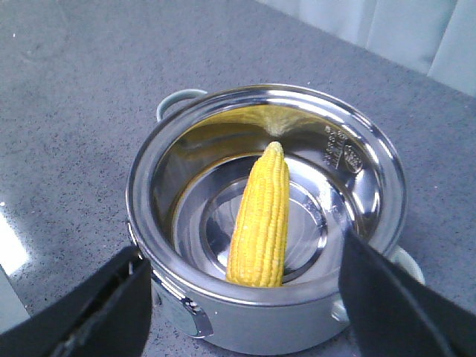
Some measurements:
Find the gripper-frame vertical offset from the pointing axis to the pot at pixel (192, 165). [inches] 2.6 in down
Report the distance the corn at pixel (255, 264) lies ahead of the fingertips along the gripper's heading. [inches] 6.5 in
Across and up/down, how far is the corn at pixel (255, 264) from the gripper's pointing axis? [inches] 0.5 in right, 4.4 in down
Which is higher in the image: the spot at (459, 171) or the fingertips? the spot at (459, 171)
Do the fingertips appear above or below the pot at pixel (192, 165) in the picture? below
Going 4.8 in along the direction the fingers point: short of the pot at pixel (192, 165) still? yes
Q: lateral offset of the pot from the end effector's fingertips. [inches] 2.1 in left
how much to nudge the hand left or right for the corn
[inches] 0.5 in right
